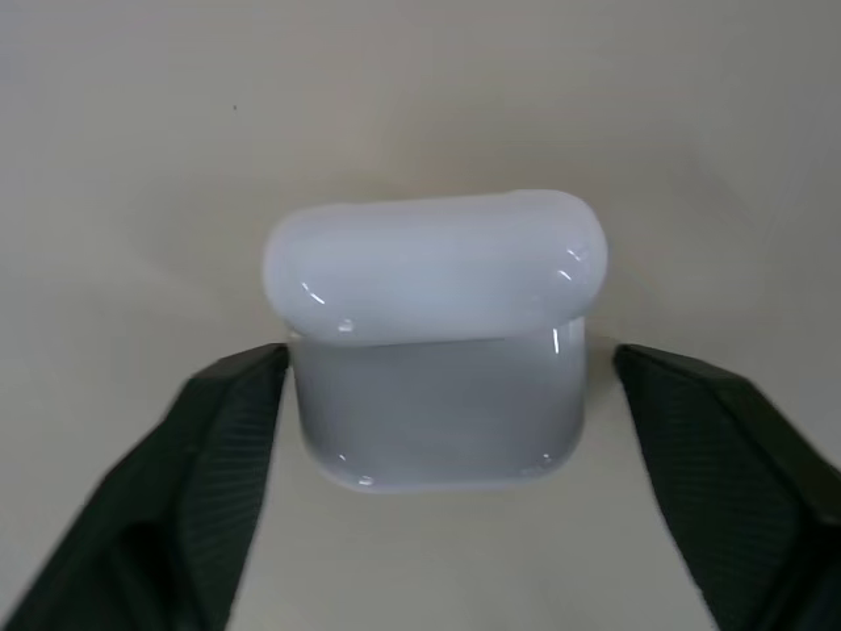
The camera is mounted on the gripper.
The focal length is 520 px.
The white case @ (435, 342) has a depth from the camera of 8.1 centimetres.
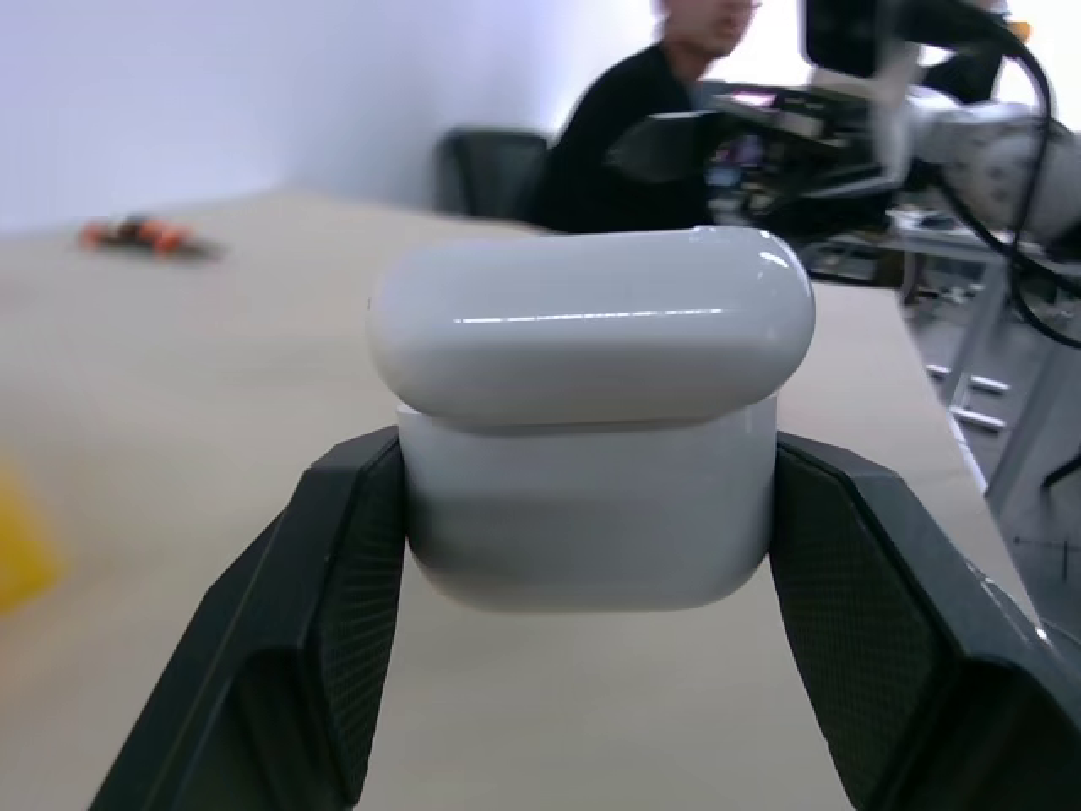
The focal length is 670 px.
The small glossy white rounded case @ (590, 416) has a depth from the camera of 7.9 centimetres.
